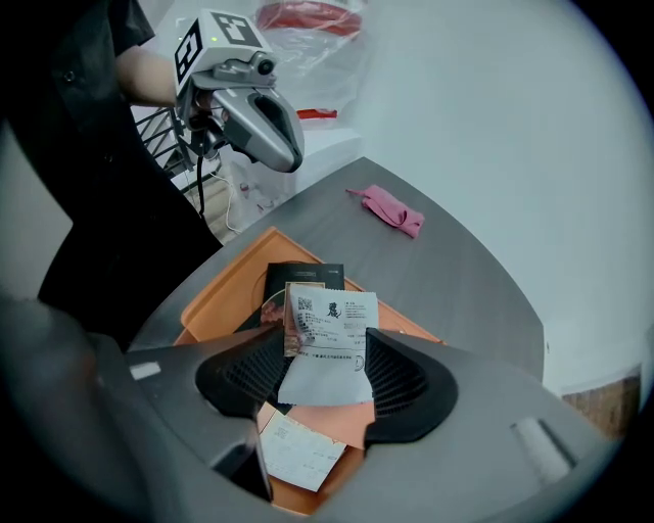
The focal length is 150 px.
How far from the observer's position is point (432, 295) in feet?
0.863

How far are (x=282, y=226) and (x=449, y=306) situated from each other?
0.364m

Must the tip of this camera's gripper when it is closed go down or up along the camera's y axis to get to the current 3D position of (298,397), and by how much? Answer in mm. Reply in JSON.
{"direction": "down", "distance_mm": 70}

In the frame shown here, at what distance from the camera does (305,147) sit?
268 mm

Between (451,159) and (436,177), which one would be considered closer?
(451,159)

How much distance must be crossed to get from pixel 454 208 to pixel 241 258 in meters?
0.593

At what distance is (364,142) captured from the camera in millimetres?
457

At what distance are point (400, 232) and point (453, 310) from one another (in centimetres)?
20.2

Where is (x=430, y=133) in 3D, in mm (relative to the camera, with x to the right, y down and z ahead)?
(294, -351, 324)

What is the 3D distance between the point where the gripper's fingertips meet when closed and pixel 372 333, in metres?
0.042

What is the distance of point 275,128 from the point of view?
114 millimetres

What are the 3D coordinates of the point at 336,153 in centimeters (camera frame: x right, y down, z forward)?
(2.2, -25.5, 34.6)

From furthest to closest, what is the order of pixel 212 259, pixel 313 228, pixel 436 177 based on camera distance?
pixel 436 177
pixel 313 228
pixel 212 259

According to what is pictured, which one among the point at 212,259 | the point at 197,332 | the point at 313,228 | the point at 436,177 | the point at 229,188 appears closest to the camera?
the point at 197,332

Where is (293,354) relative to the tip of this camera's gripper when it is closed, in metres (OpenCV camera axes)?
(-0.022, 0.032, 0.011)

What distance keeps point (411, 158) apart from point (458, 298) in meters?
0.424

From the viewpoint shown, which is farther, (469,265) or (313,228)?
(469,265)

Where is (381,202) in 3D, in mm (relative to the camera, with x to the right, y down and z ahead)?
(122, -120, 330)

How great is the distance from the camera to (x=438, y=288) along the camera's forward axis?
27.4 centimetres

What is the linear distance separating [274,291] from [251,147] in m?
0.136

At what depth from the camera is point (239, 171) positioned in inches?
14.63

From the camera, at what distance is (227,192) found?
1.200m

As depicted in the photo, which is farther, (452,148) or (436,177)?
(436,177)

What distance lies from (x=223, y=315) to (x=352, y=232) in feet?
0.815

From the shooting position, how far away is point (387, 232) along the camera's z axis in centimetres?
31.8

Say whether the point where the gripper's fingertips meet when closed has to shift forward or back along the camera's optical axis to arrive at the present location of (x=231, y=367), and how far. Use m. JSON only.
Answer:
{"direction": "back", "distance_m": 0.059}

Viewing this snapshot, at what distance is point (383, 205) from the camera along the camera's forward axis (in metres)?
0.328
